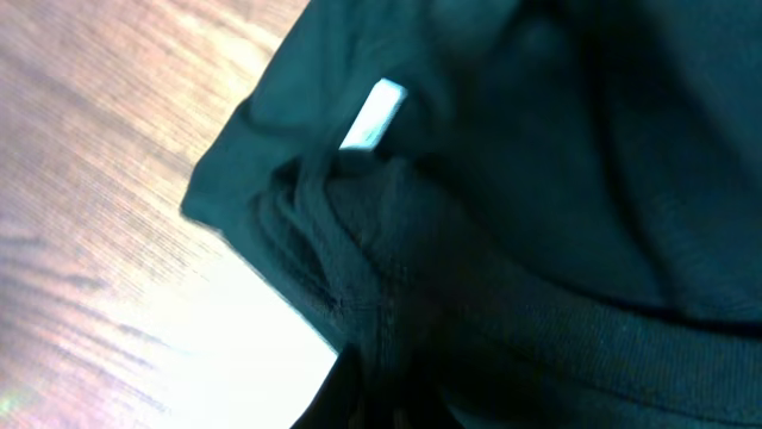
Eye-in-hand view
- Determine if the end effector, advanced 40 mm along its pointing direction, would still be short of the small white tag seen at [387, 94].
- yes
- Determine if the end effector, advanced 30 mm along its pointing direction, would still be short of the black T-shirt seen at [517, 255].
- yes
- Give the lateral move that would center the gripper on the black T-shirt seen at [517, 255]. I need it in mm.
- 55 mm to the right
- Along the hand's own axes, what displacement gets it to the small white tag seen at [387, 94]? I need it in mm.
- 3 mm to the right, then 51 mm up, then 82 mm forward
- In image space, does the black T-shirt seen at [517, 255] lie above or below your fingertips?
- above
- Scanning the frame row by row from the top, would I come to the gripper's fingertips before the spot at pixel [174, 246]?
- no
